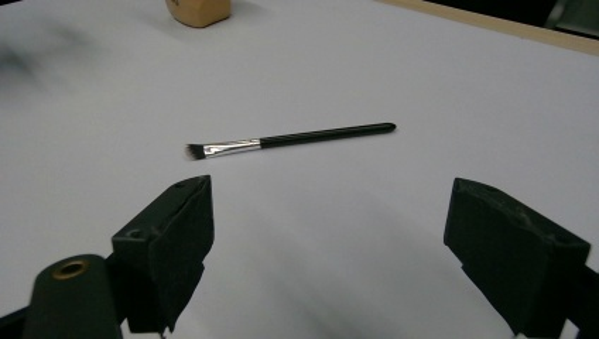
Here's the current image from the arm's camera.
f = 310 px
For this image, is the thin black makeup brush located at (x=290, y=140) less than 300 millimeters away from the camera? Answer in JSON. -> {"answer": true}
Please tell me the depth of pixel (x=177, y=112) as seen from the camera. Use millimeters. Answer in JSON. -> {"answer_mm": 262}
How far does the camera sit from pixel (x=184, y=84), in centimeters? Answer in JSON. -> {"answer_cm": 29.2}
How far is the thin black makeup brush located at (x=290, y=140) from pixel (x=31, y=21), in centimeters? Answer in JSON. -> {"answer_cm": 43.5}
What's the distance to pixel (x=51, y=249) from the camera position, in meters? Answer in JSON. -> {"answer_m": 0.178}
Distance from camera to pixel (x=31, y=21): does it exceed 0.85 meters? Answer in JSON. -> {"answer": false}
